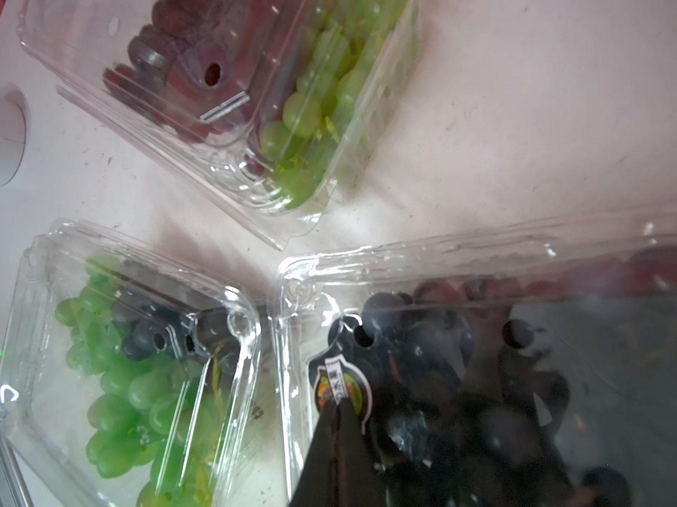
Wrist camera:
The distance from the small round sticker located at x=338, y=389 to the surface at x=188, y=245 is 6.6 in.
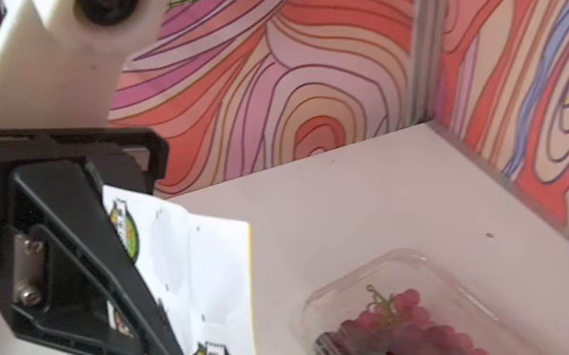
The distance from the surface at x=322, y=179 to the surface at x=471, y=191 is 8.3 in.
